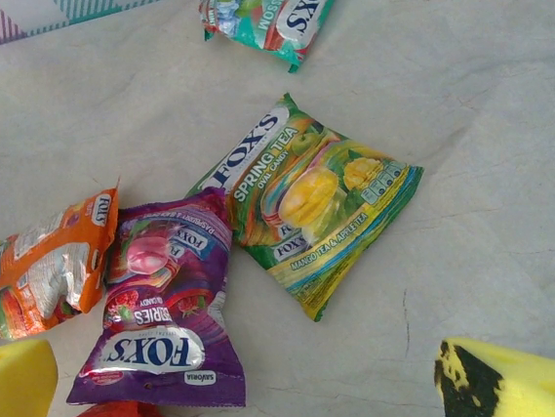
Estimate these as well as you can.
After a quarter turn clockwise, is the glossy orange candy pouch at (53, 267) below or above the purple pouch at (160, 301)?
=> above
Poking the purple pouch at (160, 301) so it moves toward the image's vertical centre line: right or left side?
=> left
